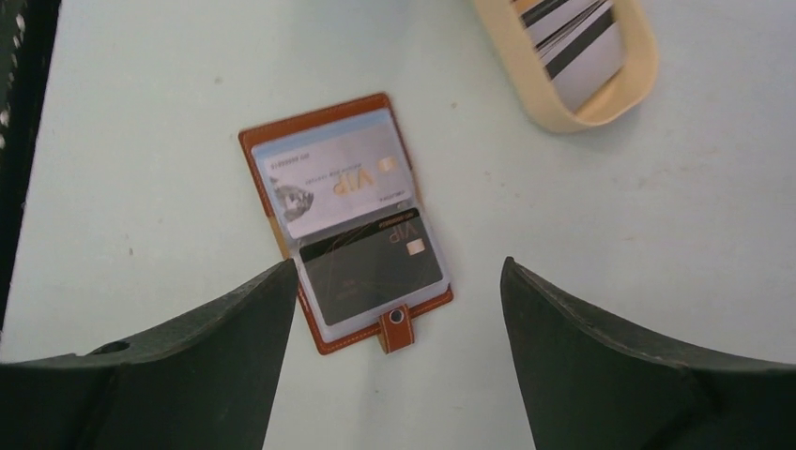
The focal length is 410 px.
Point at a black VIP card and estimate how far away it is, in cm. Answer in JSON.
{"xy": [369, 264], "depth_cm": 26.9}
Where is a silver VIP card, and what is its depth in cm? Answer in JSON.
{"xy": [332, 168], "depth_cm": 26.6}
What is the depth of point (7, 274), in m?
0.226
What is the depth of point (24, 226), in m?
0.227
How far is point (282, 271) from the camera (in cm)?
13.3
